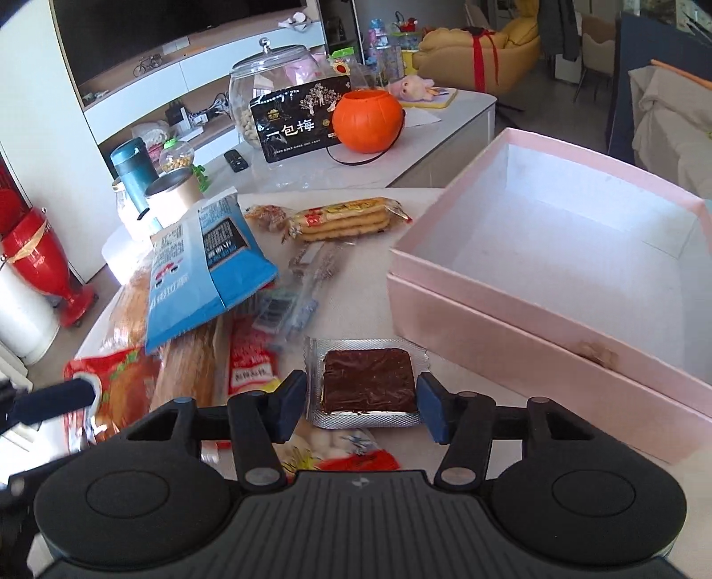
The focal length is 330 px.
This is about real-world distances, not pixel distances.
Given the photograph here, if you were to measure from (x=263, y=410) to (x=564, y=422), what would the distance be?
3.35 inches

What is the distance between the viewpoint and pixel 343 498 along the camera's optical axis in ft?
0.163

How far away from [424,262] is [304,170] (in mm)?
596

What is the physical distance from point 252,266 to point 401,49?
3.649 meters

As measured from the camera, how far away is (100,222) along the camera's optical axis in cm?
125.8

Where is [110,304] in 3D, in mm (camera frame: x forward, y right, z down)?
(289, -275, 5)

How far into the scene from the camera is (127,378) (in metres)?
0.185

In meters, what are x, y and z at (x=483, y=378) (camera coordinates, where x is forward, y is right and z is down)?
(0.173, 0.069, 0.044)

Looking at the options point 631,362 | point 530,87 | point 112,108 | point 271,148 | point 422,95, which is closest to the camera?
point 631,362

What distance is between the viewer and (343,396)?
0.144 m

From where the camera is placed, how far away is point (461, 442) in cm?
6.8

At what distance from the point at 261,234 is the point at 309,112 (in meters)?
0.531

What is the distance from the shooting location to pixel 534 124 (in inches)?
67.49

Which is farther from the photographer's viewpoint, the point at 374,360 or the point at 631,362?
the point at 374,360

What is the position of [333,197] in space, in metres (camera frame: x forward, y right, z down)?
(0.325, -0.028, -0.104)

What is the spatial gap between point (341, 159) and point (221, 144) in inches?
55.20

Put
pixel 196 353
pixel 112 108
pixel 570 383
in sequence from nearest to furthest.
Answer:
pixel 570 383 → pixel 196 353 → pixel 112 108

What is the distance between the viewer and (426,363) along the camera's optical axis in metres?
0.180

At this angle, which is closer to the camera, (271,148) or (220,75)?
(271,148)

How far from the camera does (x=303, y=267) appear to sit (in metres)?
0.244

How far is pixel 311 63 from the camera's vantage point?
657mm

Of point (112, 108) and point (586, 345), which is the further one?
point (112, 108)

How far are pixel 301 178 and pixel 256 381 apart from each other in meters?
0.542
